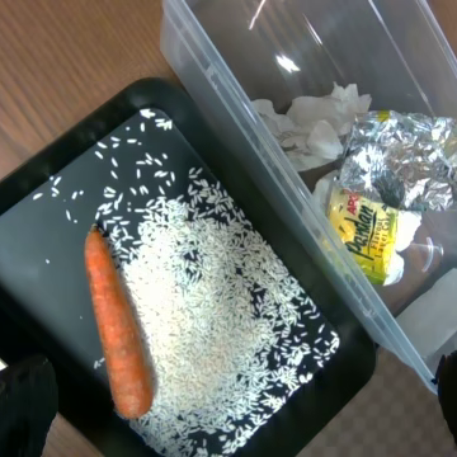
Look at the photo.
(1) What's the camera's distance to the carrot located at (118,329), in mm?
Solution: 272 mm
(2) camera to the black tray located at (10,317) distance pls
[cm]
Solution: 27.4 cm
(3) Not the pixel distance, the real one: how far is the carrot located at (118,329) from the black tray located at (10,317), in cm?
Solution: 7.3 cm
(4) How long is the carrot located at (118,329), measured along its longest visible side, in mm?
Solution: 131 mm
